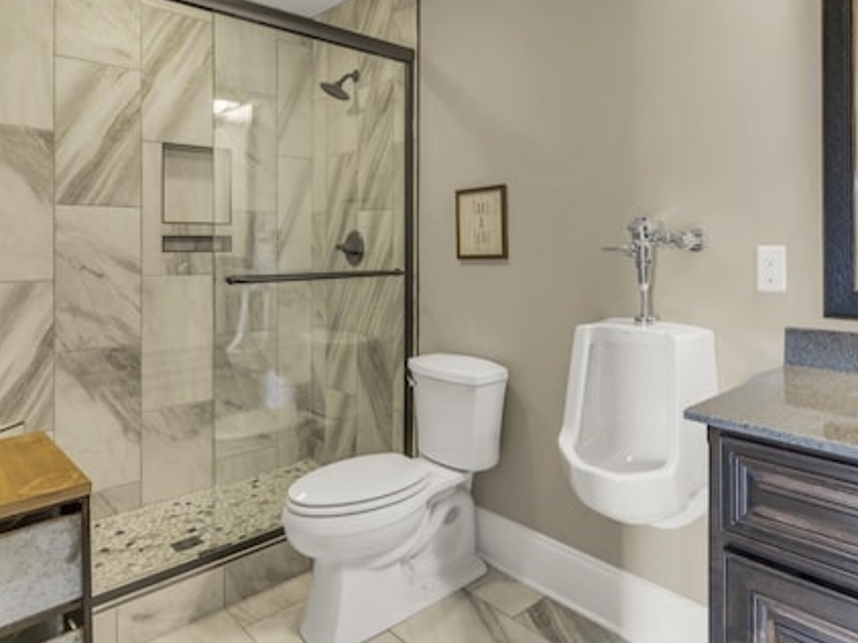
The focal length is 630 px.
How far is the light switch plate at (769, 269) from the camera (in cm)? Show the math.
Edges: (771, 244), (771, 293)
True span ≈ 12.3 cm
Span in the image = 293 − 244 = 49 px
Depth = focal length × true span / span in the image = 630 × 12.3 / 49 = 158.1 cm
